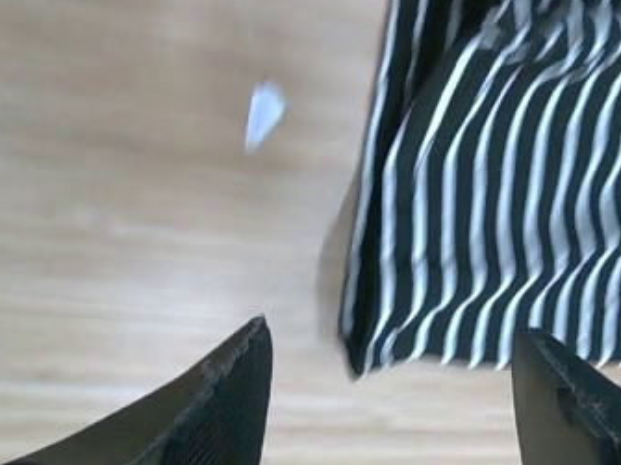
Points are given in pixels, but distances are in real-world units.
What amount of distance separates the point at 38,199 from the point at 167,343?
53 mm

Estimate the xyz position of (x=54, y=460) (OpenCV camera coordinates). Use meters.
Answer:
(-0.028, 0.025, 0.084)

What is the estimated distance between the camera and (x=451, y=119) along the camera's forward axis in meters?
0.208

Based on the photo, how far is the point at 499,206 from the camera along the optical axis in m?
0.223

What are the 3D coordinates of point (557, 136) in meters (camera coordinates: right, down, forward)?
(0.076, -0.030, 0.219)

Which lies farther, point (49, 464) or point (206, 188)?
point (206, 188)

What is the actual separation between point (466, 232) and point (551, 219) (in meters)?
0.031

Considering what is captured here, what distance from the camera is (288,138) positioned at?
0.203 metres

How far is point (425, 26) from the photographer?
0.201m

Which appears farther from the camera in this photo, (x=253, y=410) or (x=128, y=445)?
(x=253, y=410)

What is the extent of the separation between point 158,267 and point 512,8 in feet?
0.400

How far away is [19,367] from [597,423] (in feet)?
0.540

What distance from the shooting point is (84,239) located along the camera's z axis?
199 mm

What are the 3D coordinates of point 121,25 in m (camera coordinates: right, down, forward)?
(-0.045, -0.050, 0.185)

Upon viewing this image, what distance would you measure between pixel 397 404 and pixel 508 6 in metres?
0.130

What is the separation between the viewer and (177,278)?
0.208m

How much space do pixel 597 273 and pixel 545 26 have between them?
0.085 m

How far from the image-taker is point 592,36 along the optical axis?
209mm

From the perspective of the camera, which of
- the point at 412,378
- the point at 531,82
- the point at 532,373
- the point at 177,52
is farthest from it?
the point at 412,378

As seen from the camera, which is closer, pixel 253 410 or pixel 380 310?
pixel 253 410

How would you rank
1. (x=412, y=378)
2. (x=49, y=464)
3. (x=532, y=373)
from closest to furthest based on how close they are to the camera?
(x=49, y=464), (x=532, y=373), (x=412, y=378)

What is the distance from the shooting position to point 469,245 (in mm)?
223

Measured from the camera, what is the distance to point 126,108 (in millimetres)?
191
